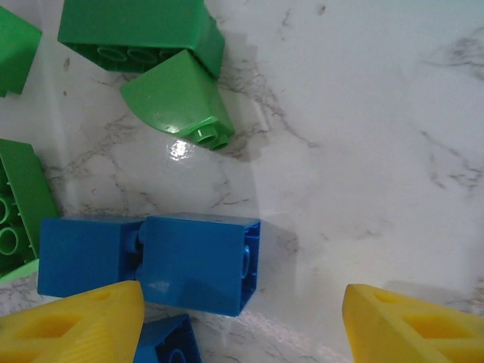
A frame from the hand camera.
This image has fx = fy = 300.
Say the move that gets the fingers lined up with the blue lego near <192, 261>. Measure in centimeters.
Answer:
1.8 cm to the left; 0.3 cm up
Say the move that gets the fingers lined up with the green brick near <26, 198>. Measure in centimeters.
Answer:
10.4 cm to the left; 0.7 cm up
Say the move that gets the fingers lined up with the long green lego near <126, 35>. Measure in centimeters.
Answer:
4.7 cm to the left; 7.6 cm up
I need the approach-axis distance from the fingertips to the green brick near <26, 198>. Measure in centimeters.
Answer:
5.4 cm
How far is it, along the gripper's heading, from the fingertips to the blue lego near <192, 261> (centimeters)?
Answer:
1.5 cm
Determine if the end effector, advanced 10 cm along its pointing direction, would still be short of the long green lego near <126, 35>.
Answer:
No
